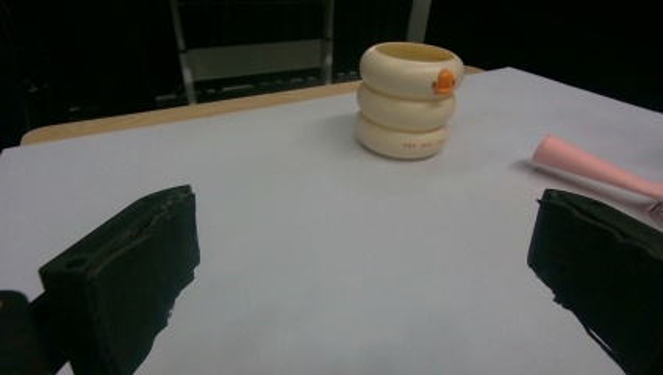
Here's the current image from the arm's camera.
What's the length of the vector from the point at [304, 191] to the point at [53, 177] (mm)?
Answer:
About 224 mm.
What's the length of the vector from the point at [387, 307] to the point at [404, 266] (mm)?
Answer:
About 37 mm.
What's the length of the vector from the point at [169, 239] to the point at [258, 44] (mm)?
Answer:
About 1809 mm.
In this photo, does the point at [169, 239] lie less than 140 mm from the point the shot was taken from?
Answer:
Yes.
